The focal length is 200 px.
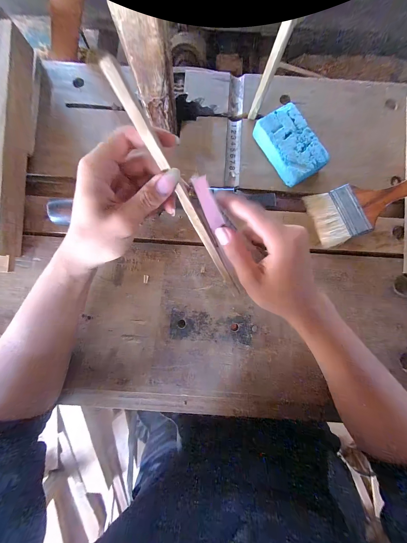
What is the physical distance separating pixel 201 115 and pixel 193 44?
0.269 m

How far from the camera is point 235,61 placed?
456mm

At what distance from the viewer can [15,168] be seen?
27.2cm

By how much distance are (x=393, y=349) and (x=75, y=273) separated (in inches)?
16.09

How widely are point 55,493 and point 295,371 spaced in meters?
1.515

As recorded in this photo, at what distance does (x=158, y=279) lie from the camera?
0.286 m

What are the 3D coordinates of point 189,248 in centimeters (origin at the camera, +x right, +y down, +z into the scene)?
(-1.9, -3.3, 29.0)

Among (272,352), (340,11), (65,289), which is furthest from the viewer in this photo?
(340,11)

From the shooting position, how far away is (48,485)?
1.029 meters

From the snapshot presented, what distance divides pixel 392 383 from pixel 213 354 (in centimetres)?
20.7

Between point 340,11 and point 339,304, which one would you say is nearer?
point 339,304

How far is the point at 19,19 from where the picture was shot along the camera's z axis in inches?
17.03

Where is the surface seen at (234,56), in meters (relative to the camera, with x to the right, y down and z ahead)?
(0.068, -0.474, 0.450)

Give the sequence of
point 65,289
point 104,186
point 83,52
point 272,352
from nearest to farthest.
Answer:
point 104,186 < point 65,289 < point 272,352 < point 83,52

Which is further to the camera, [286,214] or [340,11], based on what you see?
[340,11]

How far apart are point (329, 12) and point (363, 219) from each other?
0.475m

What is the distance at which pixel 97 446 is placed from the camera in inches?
40.26

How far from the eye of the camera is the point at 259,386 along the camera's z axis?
0.268 meters

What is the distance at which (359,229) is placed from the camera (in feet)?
0.902

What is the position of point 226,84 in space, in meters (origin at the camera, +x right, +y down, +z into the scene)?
(0.037, -0.298, 0.325)

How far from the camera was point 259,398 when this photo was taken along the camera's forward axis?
10.54 inches

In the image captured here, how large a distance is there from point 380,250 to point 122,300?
1.186ft

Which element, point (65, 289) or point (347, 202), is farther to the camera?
point (347, 202)
